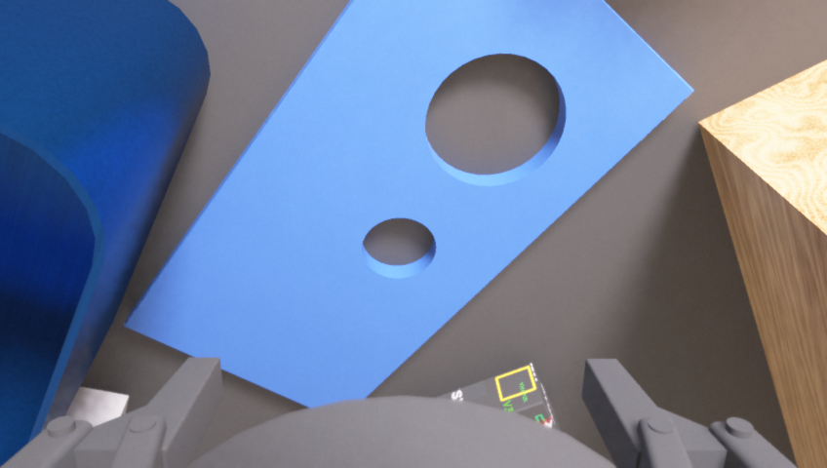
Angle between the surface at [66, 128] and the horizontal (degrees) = 90
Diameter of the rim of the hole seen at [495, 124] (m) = 0.050
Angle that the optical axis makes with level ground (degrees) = 55
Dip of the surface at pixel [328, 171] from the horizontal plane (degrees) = 0
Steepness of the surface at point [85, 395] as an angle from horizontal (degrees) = 90
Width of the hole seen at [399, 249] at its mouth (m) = 0.030
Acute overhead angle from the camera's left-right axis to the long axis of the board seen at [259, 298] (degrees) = 51
